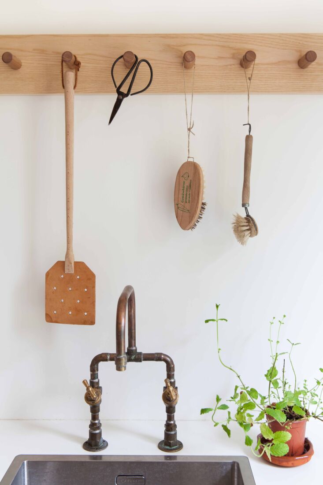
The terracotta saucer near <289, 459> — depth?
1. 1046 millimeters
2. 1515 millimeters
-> 1. 1046 millimeters
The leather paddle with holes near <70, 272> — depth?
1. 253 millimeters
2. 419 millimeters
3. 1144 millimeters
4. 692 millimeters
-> 3. 1144 millimeters
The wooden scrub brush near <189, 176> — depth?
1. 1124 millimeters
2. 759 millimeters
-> 1. 1124 millimeters
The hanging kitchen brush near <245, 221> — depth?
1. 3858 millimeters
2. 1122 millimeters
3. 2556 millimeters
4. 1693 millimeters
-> 2. 1122 millimeters
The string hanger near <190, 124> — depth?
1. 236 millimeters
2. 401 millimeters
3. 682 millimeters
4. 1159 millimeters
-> 4. 1159 millimeters
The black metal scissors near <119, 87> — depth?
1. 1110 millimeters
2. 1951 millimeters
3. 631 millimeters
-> 1. 1110 millimeters
